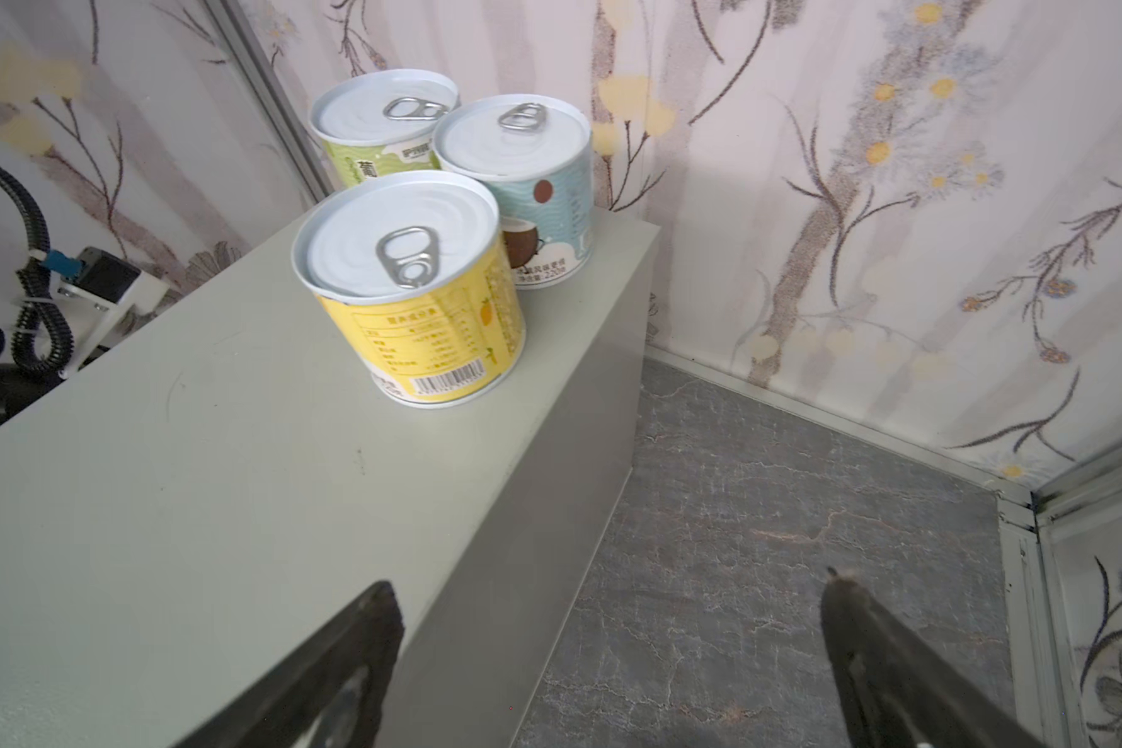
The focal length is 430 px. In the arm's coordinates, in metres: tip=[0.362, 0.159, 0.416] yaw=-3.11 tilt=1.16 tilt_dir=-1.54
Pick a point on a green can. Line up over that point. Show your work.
Green can: at (373, 121)
Going straight down, the gripper lands at: (607, 713)
Error right in the picture ≈ -0.118 m
Error up in the picture ≈ 0.209 m
Picture right, in the arm's axes = (cos(yaw), sin(yaw)) = (cos(-3.11), sin(-3.11)) = (-1.000, -0.032)
Picture up, in the arm's axes = (-sin(yaw), cos(yaw)) = (0.032, -1.000)
Move = error right × picture right + error up × picture up = -0.118 × (-1.000, -0.032) + 0.209 × (0.032, -1.000) = (0.125, -0.205) m
New position = tip + move = (0.362, 0.159) + (0.125, -0.205) = (0.487, -0.046) m
Distance to move = √(0.125² + (-0.205)²) = 0.240 m
Lined up to begin with (within 0.02 m)? 0.240 ≥ 0.02, so no
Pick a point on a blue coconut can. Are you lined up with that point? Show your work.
Blue coconut can: at (512, 139)
Going straight down, the gripper lands at: (607, 713)
Error right in the picture ≈ -0.044 m
Error up in the picture ≈ 0.188 m
Picture right, in the arm's axes = (cos(yaw), sin(yaw)) = (cos(-3.11), sin(-3.11)) = (-1.000, -0.032)
Picture up, in the arm's axes = (-sin(yaw), cos(yaw)) = (0.032, -1.000)
Move = error right × picture right + error up × picture up = -0.044 × (-1.000, -0.032) + 0.188 × (0.032, -1.000) = (0.050, -0.187) m
New position = tip + move = (0.362, 0.159) + (0.050, -0.187) = (0.412, -0.028) m
Distance to move = √(0.050² + (-0.187)²) = 0.194 m
Lined up (within 0.02 m)? 0.194 ≥ 0.02, so no
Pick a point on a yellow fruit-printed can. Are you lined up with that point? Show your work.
Yellow fruit-printed can: at (399, 253)
Going straight down, the gripper lands at: (607, 713)
Error right in the picture ≈ -0.077 m
Error up in the picture ≈ 0.109 m
Picture right, in the arm's axes = (cos(yaw), sin(yaw)) = (cos(-3.11), sin(-3.11)) = (-1.000, -0.032)
Picture up, in the arm's axes = (-sin(yaw), cos(yaw)) = (0.032, -1.000)
Move = error right × picture right + error up × picture up = -0.077 × (-1.000, -0.032) + 0.109 × (0.032, -1.000) = (0.080, -0.107) m
New position = tip + move = (0.362, 0.159) + (0.080, -0.107) = (0.442, 0.052) m
Distance to move = √(0.080² + (-0.107)²) = 0.134 m
Lined up (within 0.02 m)? 0.134 ≥ 0.02, so no
